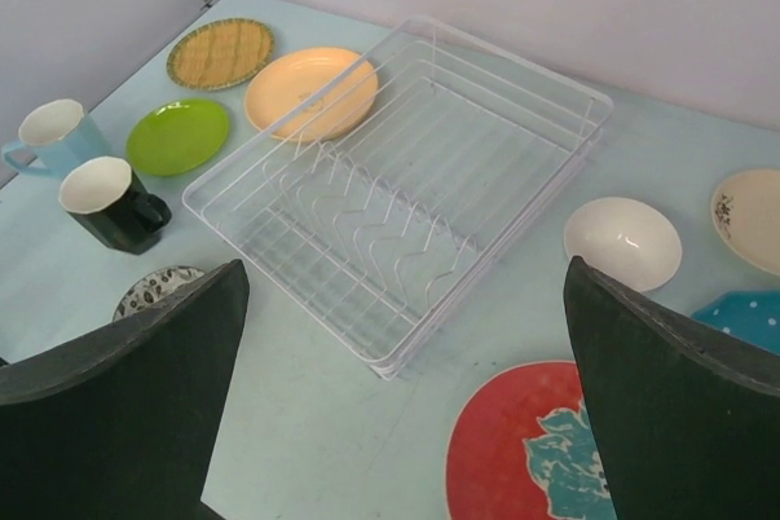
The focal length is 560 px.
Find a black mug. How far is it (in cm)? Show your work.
Pixel: (106, 199)
Edges: (78, 168), (153, 243)
Size in pixels = √((153 - 78)² + (243 - 168)²) = 106 px
True size ≈ 12.1 cm
Distance = focal length × true size / size in pixels = 560 × 12.1 / 106 = 63.9 cm
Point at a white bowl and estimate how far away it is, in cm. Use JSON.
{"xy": [621, 236], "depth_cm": 63.0}
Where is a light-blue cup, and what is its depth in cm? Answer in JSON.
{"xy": [61, 137], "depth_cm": 68.3}
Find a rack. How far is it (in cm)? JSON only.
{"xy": [377, 215], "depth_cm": 70.7}
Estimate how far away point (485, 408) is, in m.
0.534
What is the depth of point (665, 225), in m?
0.589
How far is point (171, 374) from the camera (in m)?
0.099
